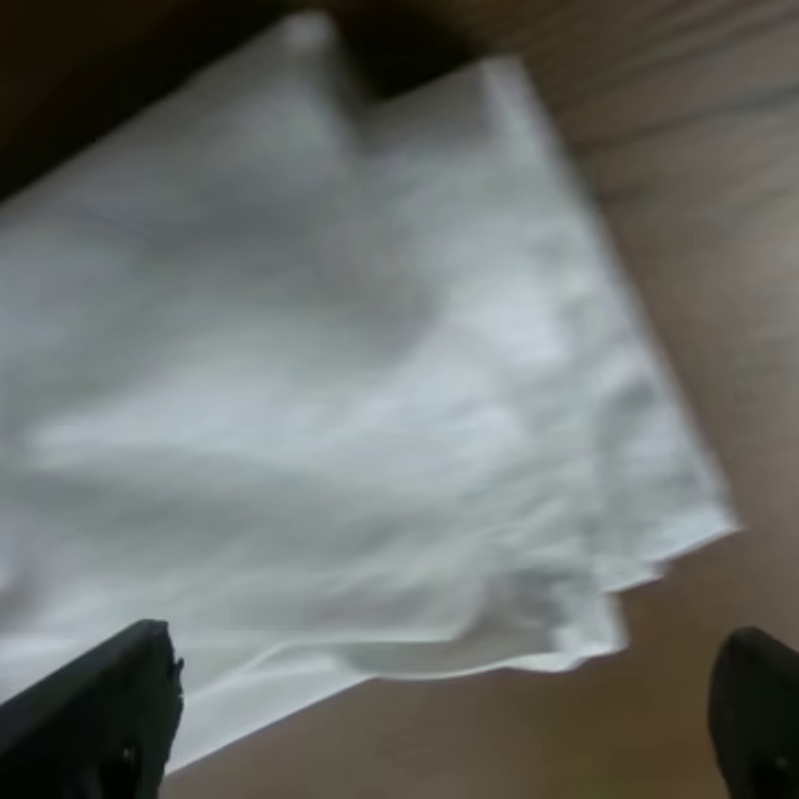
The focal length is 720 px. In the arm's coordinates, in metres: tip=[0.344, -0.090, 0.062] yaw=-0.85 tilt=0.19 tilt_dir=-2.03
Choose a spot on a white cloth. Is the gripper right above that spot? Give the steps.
White cloth: pixel (251, 400)
Spot straight below the gripper: (421, 368)
Gap right in the image ≈ -0.037 m
Gap up in the image ≈ -0.007 m
Image right, in the arm's axes = (cos(yaw), sin(yaw)) = (cos(-0.85), sin(-0.85)) = (0.660, -0.751)
Image up, in the arm's axes = (-sin(yaw), cos(yaw)) = (0.751, 0.660)
Move = gap right × image right + gap up × image up = -0.037 × (0.660, -0.751) + (-0.007) × (0.751, 0.660) = (-0.030, 0.023) m
Target = tip + move = (0.344, -0.090) + (-0.030, 0.023) = (0.314, -0.067) m
Distance to move = √((-0.030)² + 0.023²) = 0.038 m
Lined up (within 0.02 m)? 0.038 ≥ 0.02, so no
